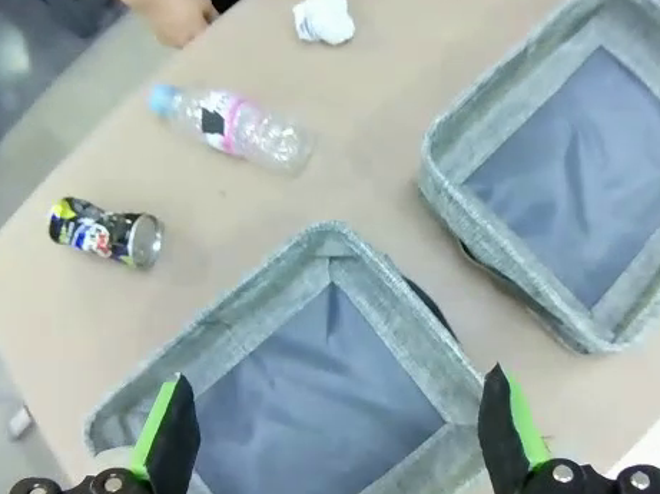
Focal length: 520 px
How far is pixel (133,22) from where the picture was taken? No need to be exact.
About 164 centimetres
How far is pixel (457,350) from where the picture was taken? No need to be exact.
About 35 centimetres
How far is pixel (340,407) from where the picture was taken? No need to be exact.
About 42 centimetres
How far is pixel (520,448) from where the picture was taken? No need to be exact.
About 10 centimetres
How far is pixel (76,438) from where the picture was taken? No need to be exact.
About 47 centimetres
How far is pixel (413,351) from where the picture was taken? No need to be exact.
About 42 centimetres
